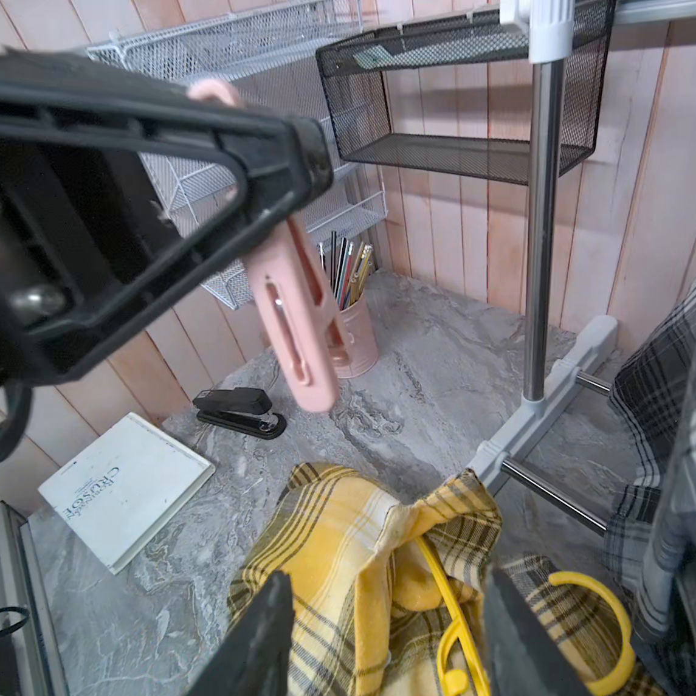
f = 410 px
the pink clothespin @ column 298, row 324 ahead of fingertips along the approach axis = 0.036 m
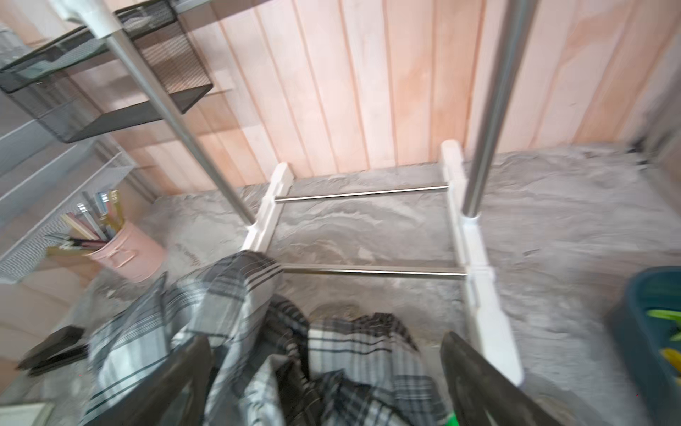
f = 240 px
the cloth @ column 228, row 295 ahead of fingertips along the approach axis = 0.097 m
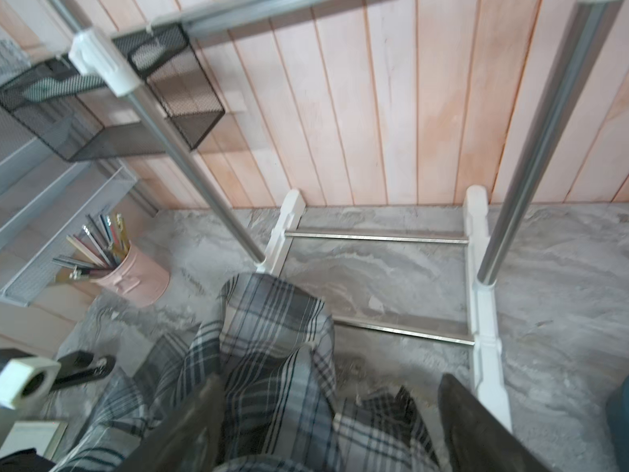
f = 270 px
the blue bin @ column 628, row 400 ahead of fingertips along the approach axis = 0.113 m
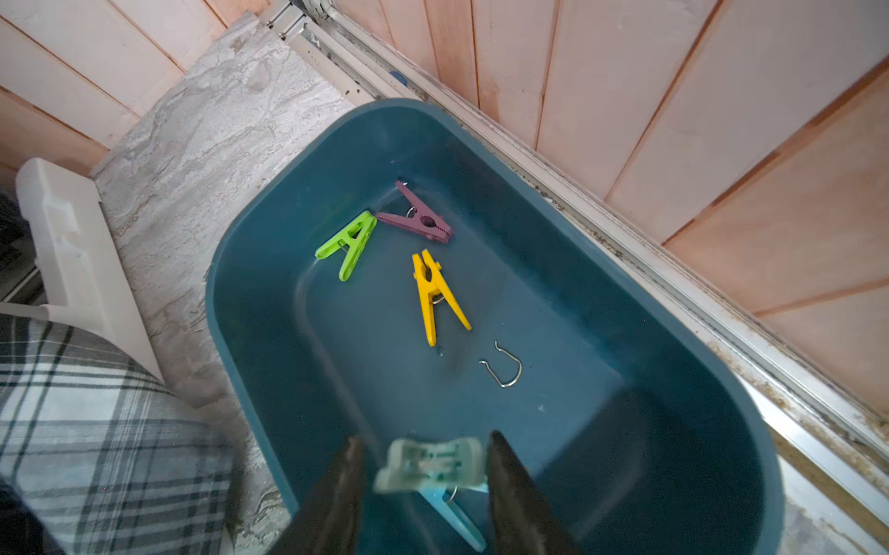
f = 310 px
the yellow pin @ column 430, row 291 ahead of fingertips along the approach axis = 0.109 m
